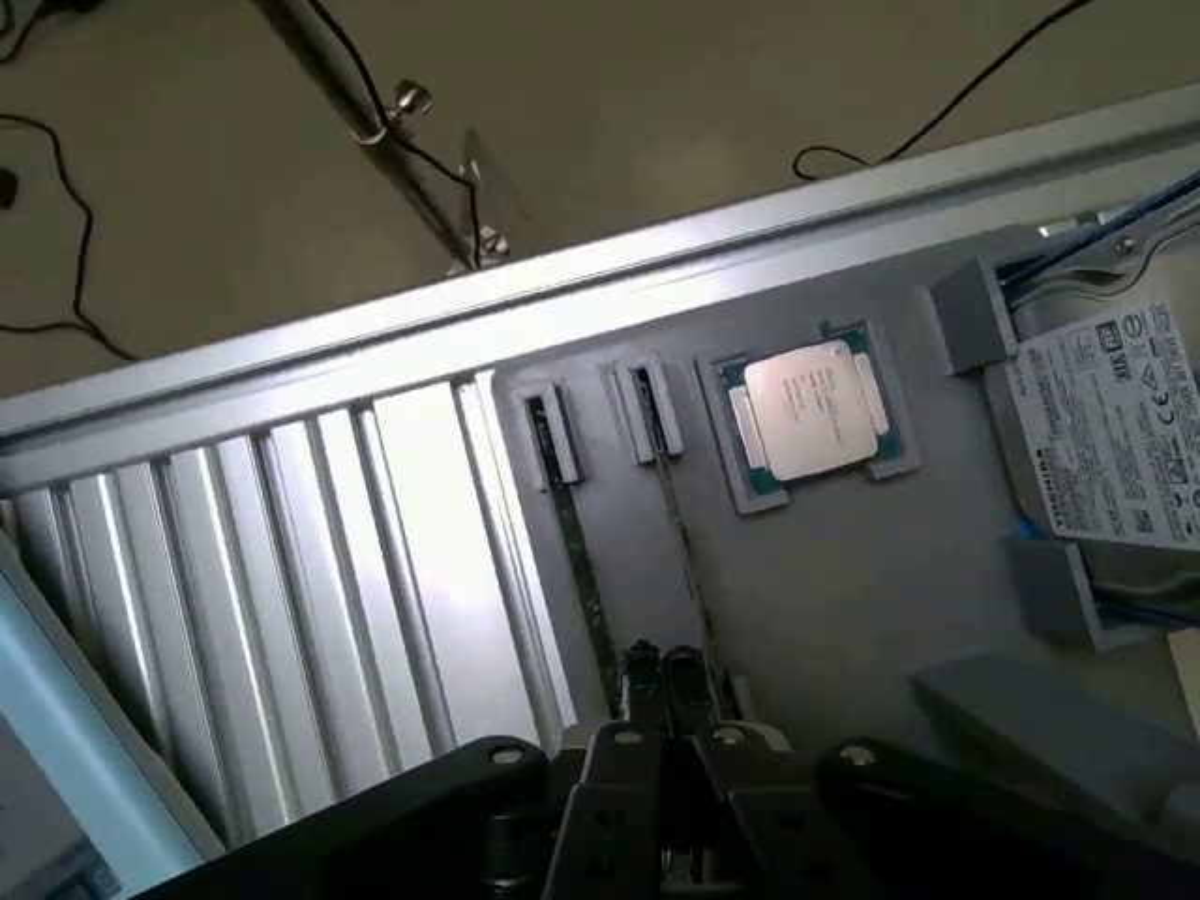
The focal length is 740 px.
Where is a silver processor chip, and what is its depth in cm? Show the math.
Position in the image: (807, 394)
Edge pixels: (798, 349), (828, 469)
Apparent size = sqrt((828 - 798)^2 + (469 - 349)^2) = 124 px
Real size: about 4.2 cm
Depth = focal length * real size / apparent size = 740 * 4.2 / 124 = 25.1 cm
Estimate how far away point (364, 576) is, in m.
0.270
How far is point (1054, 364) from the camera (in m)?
0.210
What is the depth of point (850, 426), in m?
0.247
